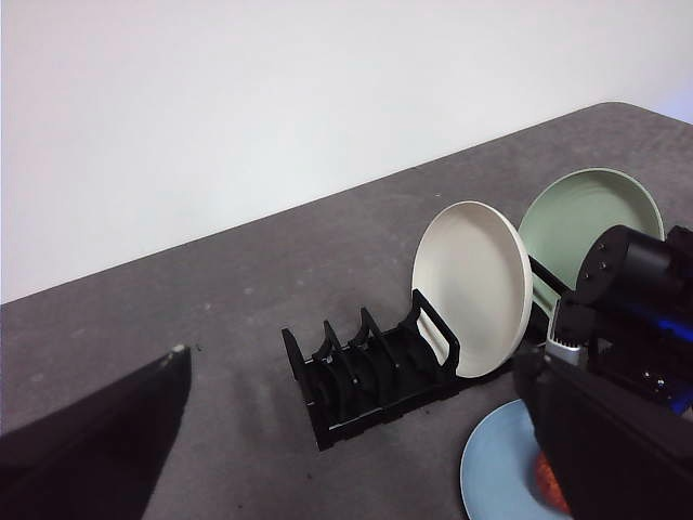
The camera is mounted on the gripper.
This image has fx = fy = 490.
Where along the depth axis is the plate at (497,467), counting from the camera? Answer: 3.2 inches.
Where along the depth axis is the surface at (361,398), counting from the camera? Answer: 22.0 inches.
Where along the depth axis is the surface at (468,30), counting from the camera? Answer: 35.2 inches.
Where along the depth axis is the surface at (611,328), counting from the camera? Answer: 13.5 inches.
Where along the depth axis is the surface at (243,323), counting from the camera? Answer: 27.8 inches.
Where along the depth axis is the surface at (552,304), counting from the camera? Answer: 24.6 inches.
